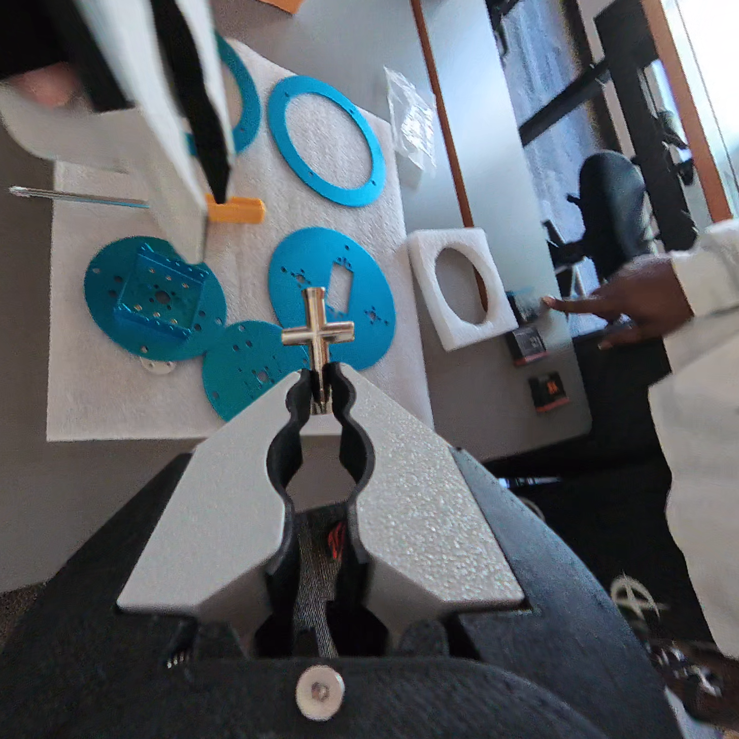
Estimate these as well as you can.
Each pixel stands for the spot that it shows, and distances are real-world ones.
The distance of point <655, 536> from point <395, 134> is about 51 cm.
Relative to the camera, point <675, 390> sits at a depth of 46 cm.
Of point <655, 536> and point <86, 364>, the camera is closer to point <86, 364>.
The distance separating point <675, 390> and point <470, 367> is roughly 22 cm.
